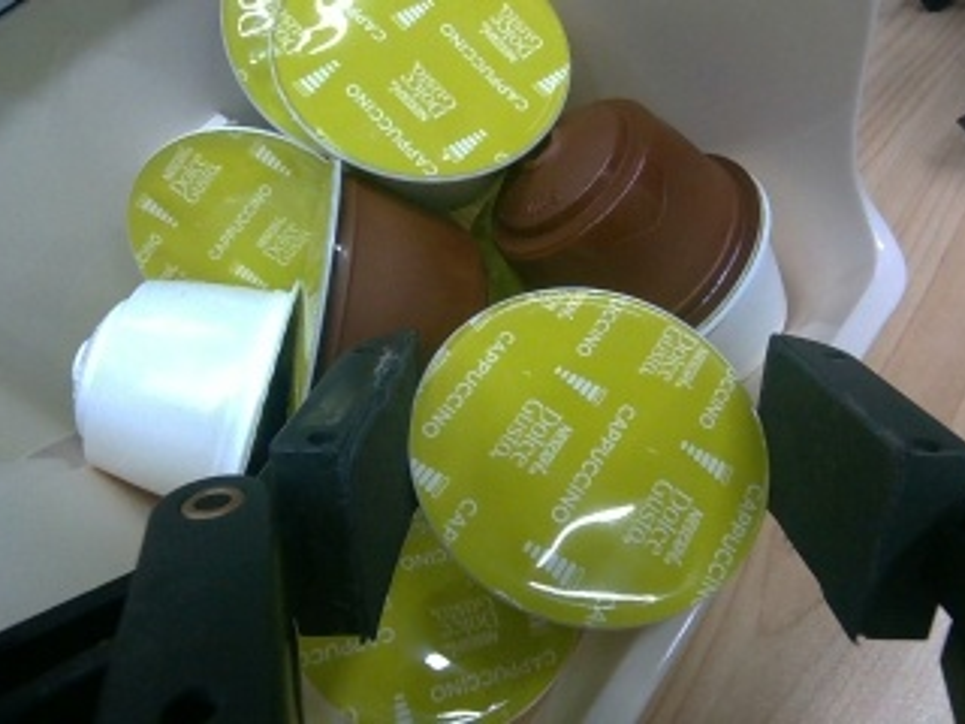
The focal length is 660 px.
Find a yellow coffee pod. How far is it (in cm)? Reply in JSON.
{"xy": [589, 444], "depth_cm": 8.4}
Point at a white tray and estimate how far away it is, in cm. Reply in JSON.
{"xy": [34, 113], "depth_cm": 13.0}
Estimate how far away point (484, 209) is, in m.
0.125
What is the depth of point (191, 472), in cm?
11.8
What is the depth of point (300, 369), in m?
0.115
